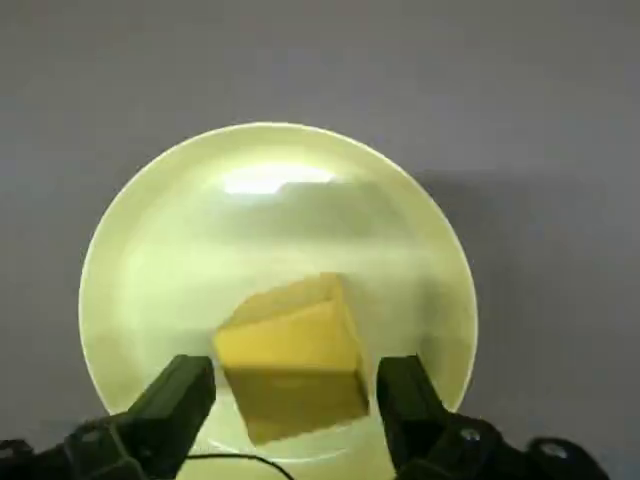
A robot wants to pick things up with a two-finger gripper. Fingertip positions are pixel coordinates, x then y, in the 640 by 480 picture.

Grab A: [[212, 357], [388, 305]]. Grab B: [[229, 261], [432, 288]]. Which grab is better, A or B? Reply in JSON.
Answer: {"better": "A", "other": "slips"}

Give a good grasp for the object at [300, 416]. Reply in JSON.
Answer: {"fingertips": [[211, 351], [394, 329]]}

